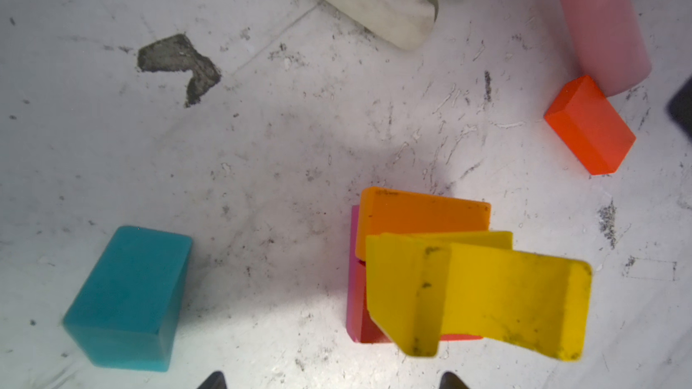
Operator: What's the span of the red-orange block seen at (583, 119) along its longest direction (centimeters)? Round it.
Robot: 5
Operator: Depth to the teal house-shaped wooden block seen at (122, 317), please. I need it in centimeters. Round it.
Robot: 10
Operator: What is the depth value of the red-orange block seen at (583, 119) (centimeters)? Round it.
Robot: 16
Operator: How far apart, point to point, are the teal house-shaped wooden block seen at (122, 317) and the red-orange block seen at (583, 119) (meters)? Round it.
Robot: 0.24
